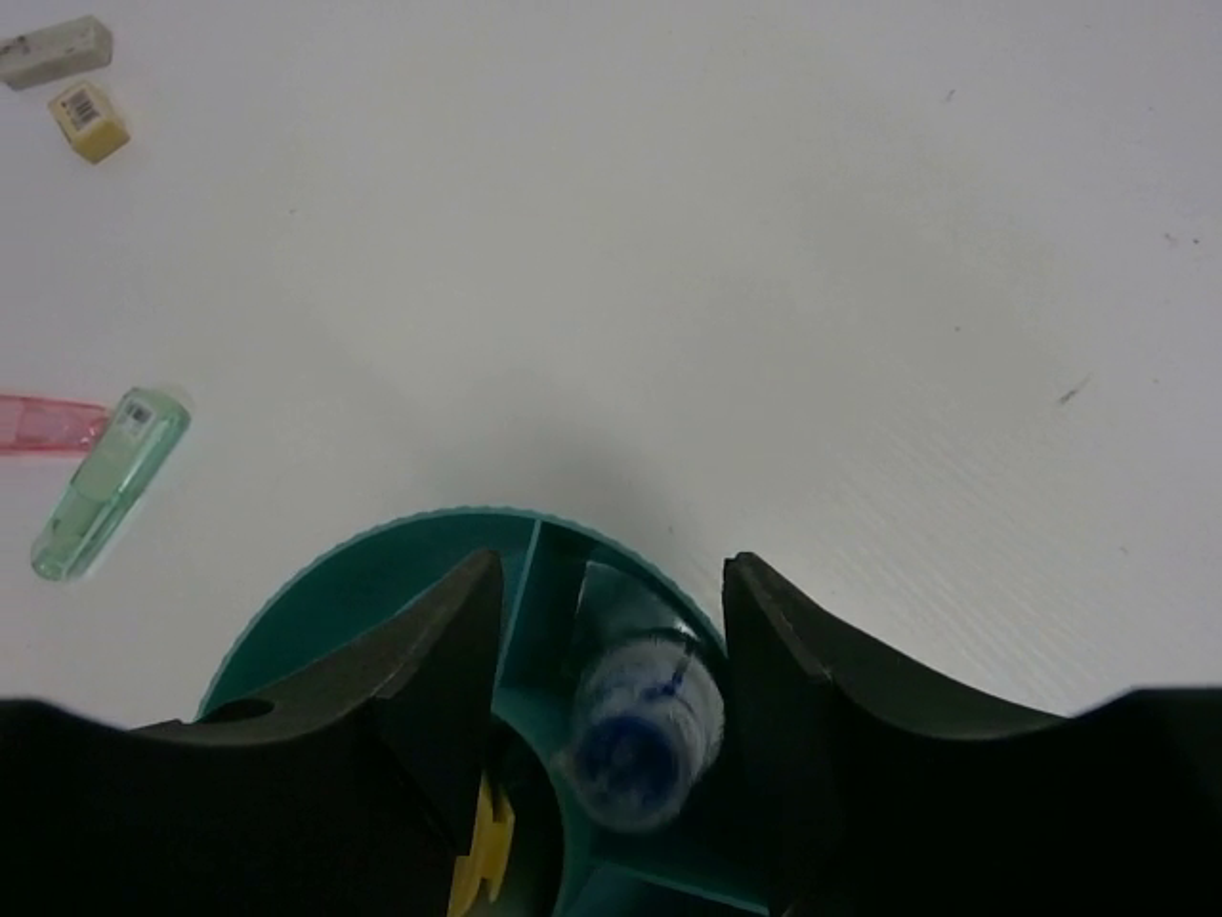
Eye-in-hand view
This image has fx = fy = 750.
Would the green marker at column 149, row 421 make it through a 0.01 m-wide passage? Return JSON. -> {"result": false}
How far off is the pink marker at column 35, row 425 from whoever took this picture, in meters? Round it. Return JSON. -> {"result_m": 0.32}
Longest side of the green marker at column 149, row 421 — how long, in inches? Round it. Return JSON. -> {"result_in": 3}
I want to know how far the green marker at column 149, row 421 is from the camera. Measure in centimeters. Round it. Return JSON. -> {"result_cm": 31}
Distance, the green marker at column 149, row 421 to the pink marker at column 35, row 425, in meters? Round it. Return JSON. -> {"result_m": 0.06}
